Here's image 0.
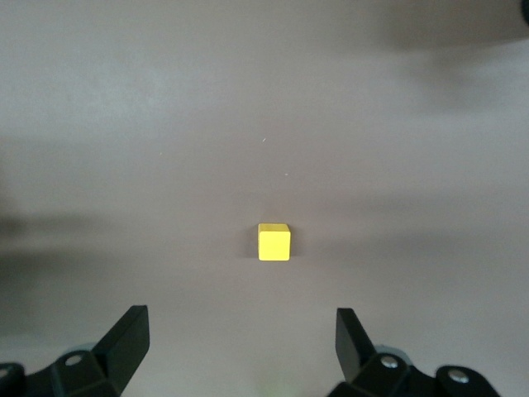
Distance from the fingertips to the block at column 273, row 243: thirty-five centimetres.
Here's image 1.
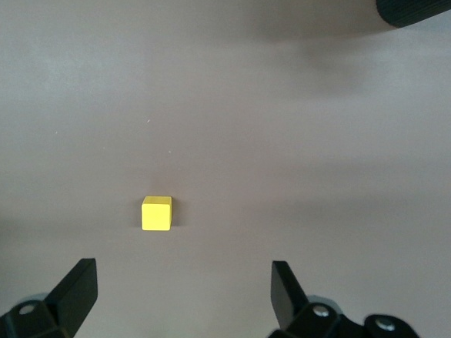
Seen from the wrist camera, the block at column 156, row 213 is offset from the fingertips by seven centimetres to the left.
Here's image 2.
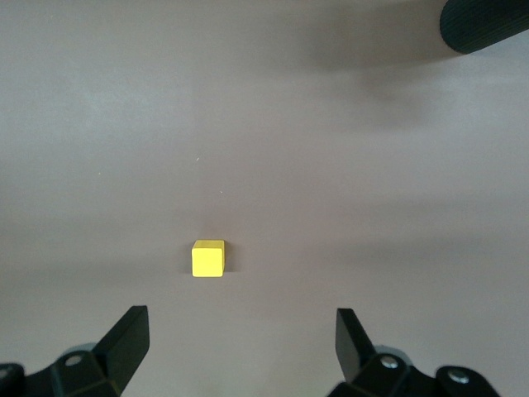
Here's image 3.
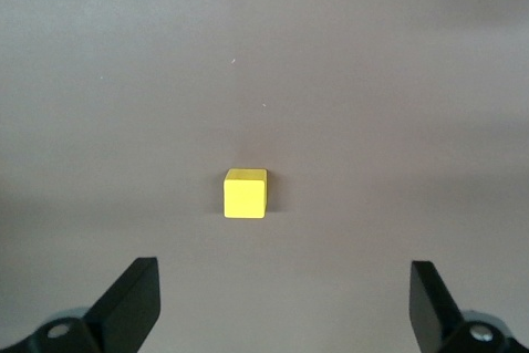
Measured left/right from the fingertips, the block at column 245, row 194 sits seven centimetres to the left.
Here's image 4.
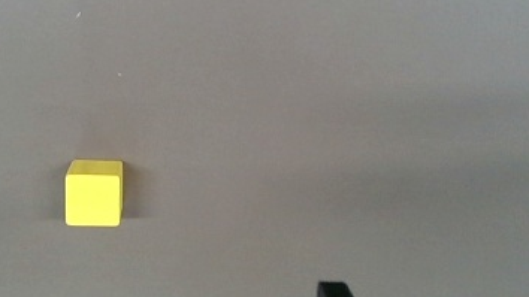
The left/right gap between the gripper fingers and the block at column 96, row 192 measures seven centimetres to the left.
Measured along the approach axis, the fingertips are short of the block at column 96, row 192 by thirty-six centimetres.
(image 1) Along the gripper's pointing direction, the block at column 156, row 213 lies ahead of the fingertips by thirty-six centimetres.
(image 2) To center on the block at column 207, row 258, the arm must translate left.
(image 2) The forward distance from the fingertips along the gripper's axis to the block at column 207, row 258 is thirty-six centimetres.
